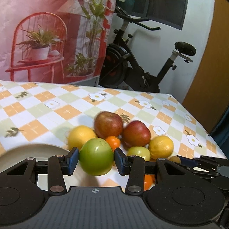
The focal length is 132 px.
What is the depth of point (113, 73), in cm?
137.1
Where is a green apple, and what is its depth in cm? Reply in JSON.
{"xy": [96, 157], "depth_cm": 14.0}
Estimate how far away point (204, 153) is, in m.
0.30
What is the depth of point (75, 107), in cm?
37.8
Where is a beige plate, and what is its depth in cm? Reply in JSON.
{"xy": [28, 149], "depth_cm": 21.3}
